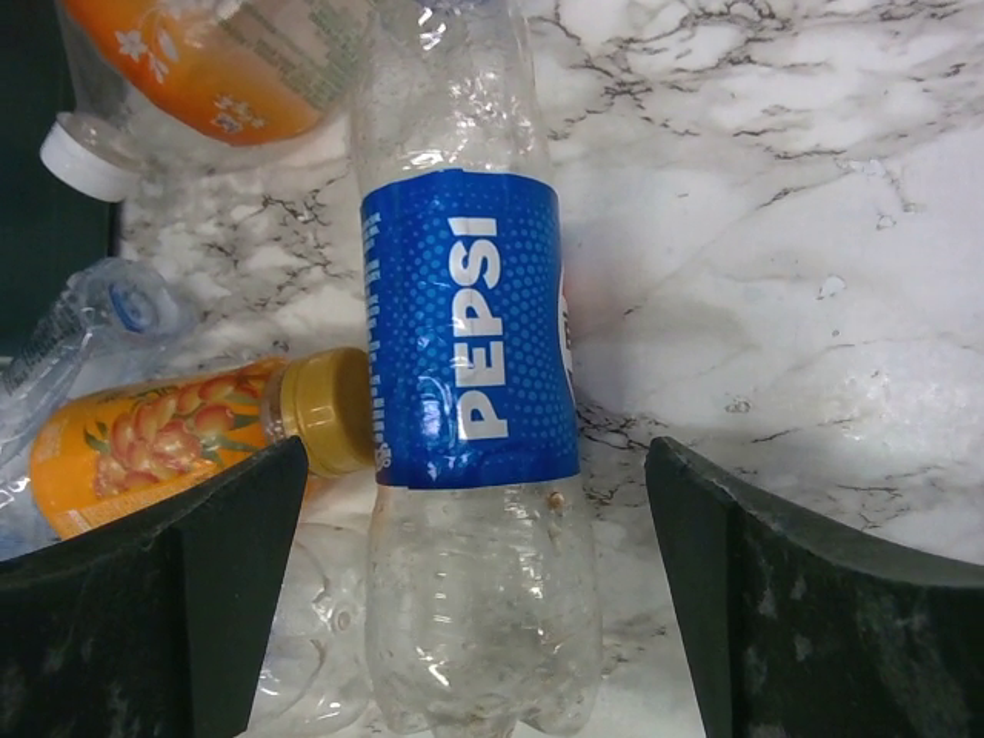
If the bottle at x=483, y=621 were shoved straight away from the gold cap at x=326, y=403, which way would it slide in the camera's view, left or right? right
If a divider were set up midway between the bottle at x=483, y=621 and the gold cap at x=326, y=403, which compartment would the bottle at x=483, y=621 end up in, from the camera's view: left or right? right
